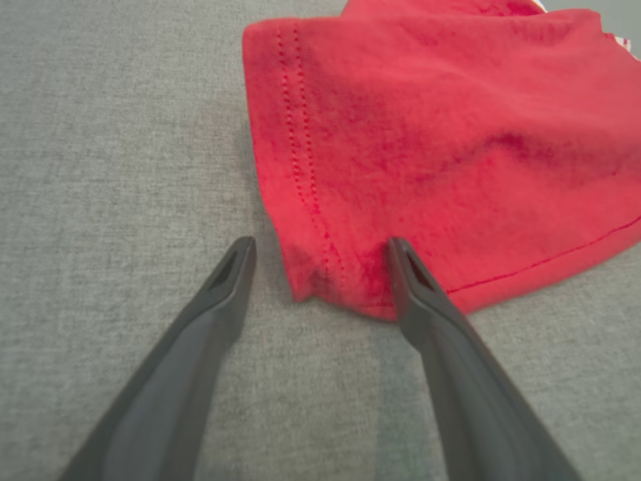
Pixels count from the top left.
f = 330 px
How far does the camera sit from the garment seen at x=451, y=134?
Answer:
Roughly 10.8 centimeters
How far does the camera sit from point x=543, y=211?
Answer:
Roughly 12.1 centimeters
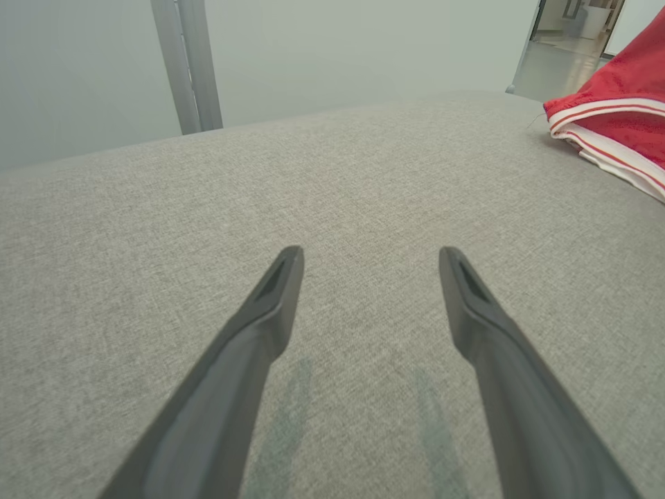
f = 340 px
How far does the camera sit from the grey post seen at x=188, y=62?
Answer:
Roughly 55.0 centimeters
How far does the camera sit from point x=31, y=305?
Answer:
Roughly 15.5 centimeters
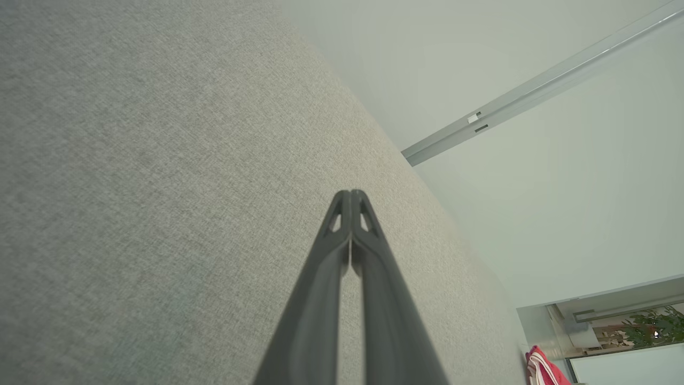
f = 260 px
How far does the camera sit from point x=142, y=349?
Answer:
Roughly 11.3 centimeters
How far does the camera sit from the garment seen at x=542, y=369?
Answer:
Roughly 46.9 centimeters
